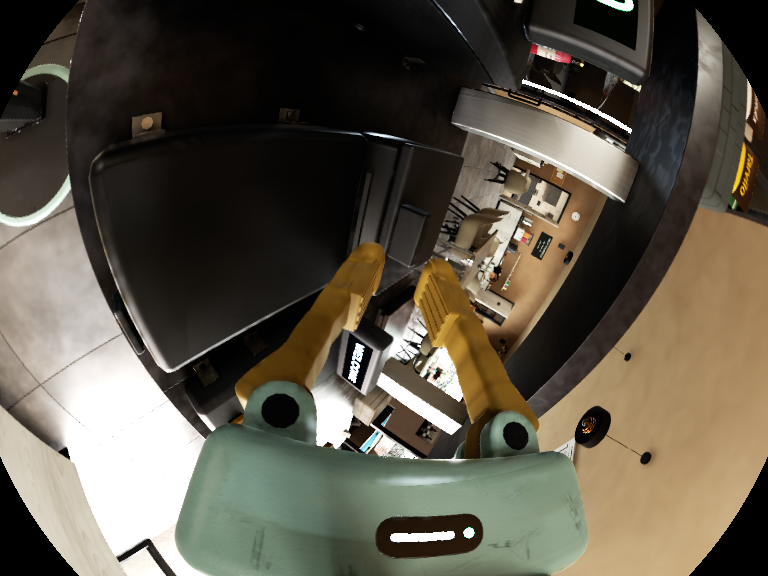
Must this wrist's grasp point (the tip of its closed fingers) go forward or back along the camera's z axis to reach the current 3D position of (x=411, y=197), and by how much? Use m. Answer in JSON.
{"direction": "forward", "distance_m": 0.032}

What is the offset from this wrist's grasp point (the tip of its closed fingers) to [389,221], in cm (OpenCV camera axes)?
(-0.5, -3.8, 3.3)

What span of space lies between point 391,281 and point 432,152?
111mm

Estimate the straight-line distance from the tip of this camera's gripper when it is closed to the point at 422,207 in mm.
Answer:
82

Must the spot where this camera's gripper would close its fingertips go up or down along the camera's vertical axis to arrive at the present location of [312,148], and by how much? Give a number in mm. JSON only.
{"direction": "up", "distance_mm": 66}

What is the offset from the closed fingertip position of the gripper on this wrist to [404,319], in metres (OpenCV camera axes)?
(0.039, 0.082, 0.455)

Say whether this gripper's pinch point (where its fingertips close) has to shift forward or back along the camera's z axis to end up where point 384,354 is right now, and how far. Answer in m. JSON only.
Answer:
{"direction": "forward", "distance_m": 0.156}

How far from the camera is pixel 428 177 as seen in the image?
173 millimetres

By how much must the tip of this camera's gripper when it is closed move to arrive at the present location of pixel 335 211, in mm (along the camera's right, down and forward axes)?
(-41, -43, 23)

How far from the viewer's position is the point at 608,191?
23.7 cm

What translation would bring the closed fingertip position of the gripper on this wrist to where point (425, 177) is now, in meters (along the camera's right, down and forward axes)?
(0.021, -0.072, 0.034)

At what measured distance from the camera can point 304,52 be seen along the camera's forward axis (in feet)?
0.382

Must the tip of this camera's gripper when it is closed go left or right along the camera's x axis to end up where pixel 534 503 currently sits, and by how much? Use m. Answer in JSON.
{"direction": "right", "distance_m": 0.022}

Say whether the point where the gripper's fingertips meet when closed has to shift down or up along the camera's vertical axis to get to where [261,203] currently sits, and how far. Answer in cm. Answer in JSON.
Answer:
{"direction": "up", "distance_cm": 3.4}

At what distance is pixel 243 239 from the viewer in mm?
111

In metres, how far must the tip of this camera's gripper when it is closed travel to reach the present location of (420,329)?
6.444

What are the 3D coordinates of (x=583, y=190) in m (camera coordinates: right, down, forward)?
(6.219, -3.039, 5.740)

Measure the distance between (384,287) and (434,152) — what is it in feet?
0.375

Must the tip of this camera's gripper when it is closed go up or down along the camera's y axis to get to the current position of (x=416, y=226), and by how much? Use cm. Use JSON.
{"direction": "up", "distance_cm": 3.2}

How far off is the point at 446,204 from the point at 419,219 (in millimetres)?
97
